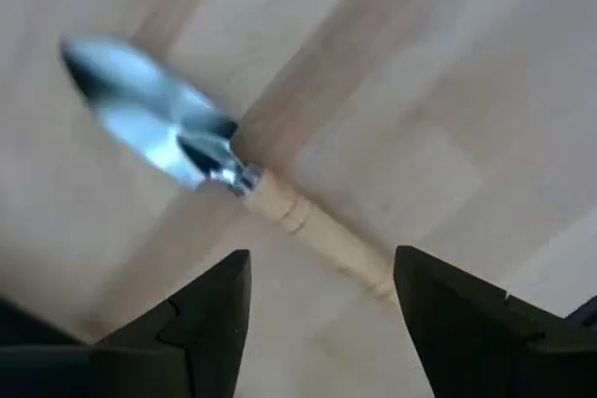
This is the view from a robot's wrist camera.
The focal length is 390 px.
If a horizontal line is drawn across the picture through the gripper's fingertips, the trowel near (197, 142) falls above it.
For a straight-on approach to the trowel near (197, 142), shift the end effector 4.4 centimetres left and 2.2 centimetres up.
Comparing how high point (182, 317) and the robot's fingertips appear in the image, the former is lower.
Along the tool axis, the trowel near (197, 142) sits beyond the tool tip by 5.3 centimetres.
